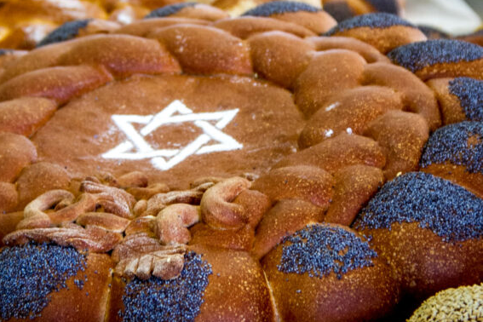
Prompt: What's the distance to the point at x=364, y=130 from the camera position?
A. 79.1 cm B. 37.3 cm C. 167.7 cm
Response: A

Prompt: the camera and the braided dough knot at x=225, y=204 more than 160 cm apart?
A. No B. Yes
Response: A

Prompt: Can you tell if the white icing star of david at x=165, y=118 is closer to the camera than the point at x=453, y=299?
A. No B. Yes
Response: A

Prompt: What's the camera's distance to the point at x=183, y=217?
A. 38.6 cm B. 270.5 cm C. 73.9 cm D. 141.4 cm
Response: C

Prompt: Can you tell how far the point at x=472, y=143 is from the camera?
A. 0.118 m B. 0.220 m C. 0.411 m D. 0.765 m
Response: D

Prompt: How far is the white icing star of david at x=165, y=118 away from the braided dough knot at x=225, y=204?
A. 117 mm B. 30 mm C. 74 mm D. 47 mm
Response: A

